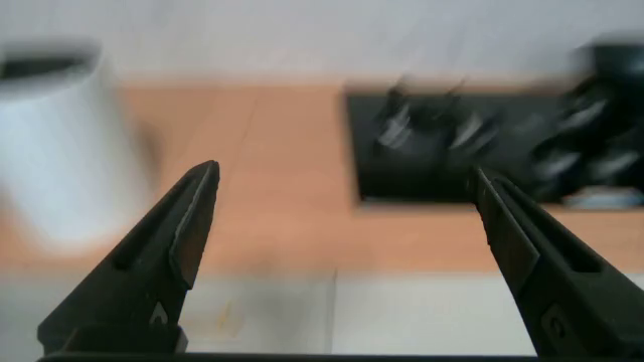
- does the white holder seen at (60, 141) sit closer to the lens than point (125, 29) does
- yes
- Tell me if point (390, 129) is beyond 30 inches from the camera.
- no
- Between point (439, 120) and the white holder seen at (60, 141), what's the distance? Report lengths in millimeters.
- Roughly 588 millimeters in a straight line.
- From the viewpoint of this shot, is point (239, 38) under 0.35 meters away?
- no
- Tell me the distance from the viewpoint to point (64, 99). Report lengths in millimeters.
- Point (64, 99) sits about 320 millimeters away.
